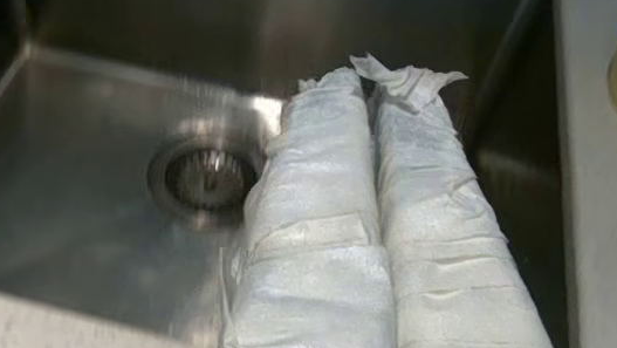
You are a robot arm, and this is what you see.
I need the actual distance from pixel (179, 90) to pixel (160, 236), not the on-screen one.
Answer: Just about 7.2 inches.
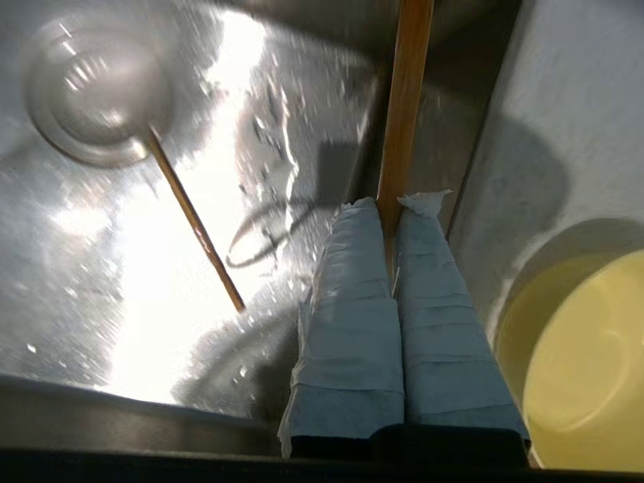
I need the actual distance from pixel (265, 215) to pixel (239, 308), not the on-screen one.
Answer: Just about 3.7 inches.
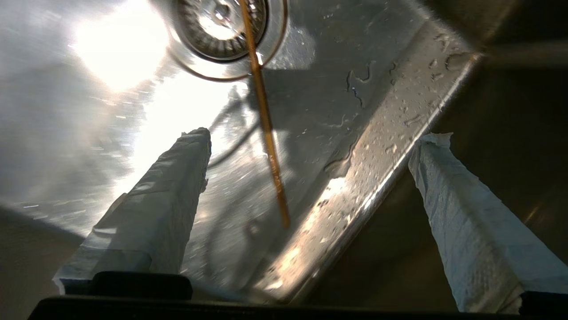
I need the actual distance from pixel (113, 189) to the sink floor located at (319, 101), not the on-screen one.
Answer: Just about 9.3 inches.
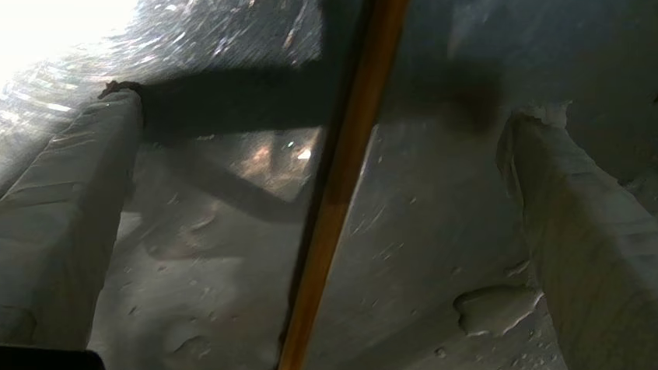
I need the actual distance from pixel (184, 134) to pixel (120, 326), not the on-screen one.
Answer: Just about 2.7 inches.
